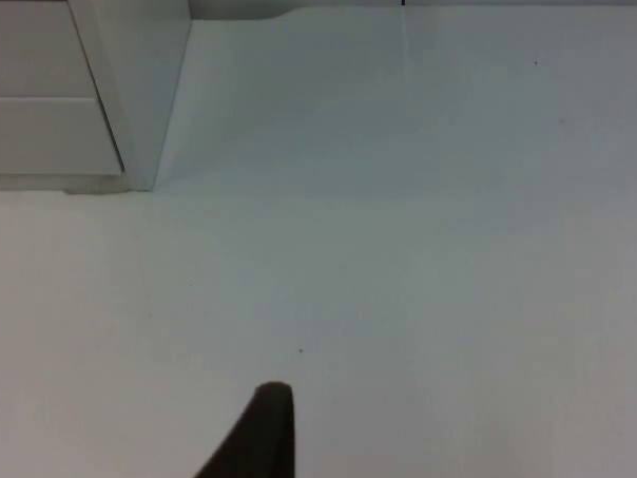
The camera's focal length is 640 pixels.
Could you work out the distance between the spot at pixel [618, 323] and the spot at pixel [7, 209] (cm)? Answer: 47.9 cm
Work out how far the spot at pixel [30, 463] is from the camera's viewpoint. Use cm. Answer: 39.2 cm
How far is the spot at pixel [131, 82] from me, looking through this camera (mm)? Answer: 491 mm
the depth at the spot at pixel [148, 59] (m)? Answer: 0.538 m
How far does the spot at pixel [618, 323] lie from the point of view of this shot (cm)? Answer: 45.6 cm
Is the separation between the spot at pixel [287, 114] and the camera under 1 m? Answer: yes
